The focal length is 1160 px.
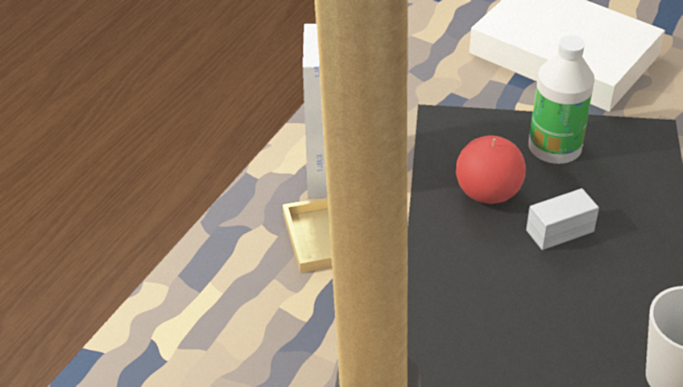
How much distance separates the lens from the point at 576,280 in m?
1.307

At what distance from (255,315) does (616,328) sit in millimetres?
392

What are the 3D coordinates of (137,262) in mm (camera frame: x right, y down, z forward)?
(-450, 152, 2560)

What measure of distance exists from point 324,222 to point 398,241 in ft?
1.887

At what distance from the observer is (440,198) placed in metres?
1.404

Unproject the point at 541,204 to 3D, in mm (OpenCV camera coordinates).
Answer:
(230, 13, 1337)

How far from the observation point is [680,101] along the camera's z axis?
1534 millimetres

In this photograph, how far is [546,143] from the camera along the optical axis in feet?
4.698

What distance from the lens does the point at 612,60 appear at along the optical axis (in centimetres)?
152.8

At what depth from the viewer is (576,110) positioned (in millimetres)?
1391

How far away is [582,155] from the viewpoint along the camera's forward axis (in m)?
1.459

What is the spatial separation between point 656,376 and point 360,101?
616 mm

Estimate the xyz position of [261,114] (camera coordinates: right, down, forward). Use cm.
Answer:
(-20.2, -20.0, 292.3)

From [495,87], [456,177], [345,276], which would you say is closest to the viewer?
[345,276]

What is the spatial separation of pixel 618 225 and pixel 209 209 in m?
0.485

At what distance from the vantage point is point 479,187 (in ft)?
4.443

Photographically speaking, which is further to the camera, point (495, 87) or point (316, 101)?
point (495, 87)

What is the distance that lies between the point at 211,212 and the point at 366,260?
0.614 m

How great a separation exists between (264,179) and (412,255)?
21.9 centimetres

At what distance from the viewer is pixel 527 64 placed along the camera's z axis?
5.114ft

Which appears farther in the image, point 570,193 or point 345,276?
point 570,193

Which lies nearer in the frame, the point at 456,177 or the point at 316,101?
the point at 316,101

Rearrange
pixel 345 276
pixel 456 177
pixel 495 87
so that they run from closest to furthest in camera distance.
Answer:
1. pixel 345 276
2. pixel 456 177
3. pixel 495 87
